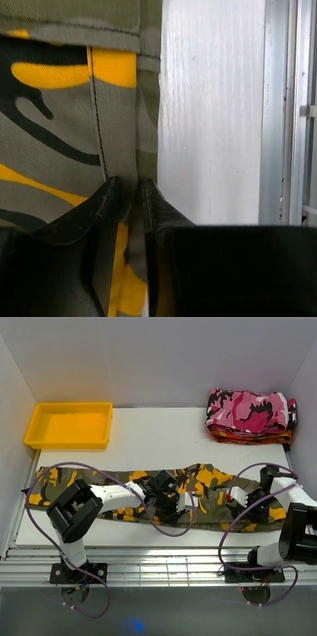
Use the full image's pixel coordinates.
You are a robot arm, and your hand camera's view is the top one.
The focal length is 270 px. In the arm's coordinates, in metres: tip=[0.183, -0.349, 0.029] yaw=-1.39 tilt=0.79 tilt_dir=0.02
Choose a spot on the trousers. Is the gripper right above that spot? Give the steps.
Trousers: pixel (22, 104)
Going straight down, the gripper lands at: (128, 181)
Gap right in the picture: about -0.053 m
Gap up in the picture: about 0.042 m
Picture right, in the arm's axes = (cos(yaw), sin(yaw)) = (cos(-1.39), sin(-1.39)) = (0.180, -0.984)
Picture up, in the arm's axes = (-sin(yaw), cos(yaw)) = (0.984, 0.180)
Move = gap right * picture right + gap up * picture up = -0.053 * (0.180, -0.984) + 0.042 * (0.984, 0.180) = (0.032, 0.060) m
New position = tip + move = (0.183, -0.349) + (0.032, 0.060) = (0.215, -0.289) m
Length of the move = sqrt(0.032^2 + 0.060^2) = 0.068 m
Lined up (within 0.02 m)? 0.068 >= 0.02, so no
